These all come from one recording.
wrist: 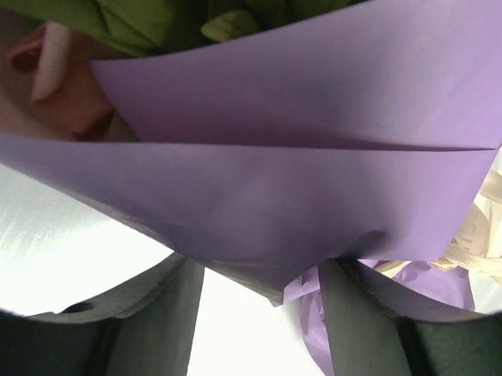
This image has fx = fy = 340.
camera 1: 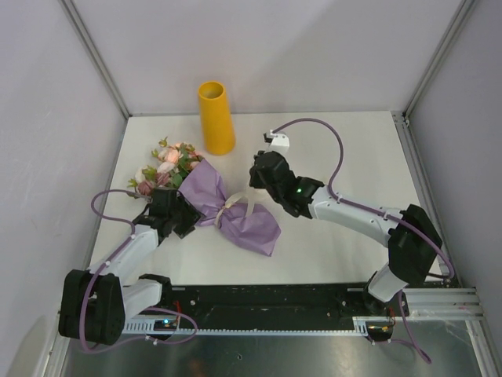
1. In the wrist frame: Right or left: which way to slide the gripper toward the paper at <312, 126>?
right
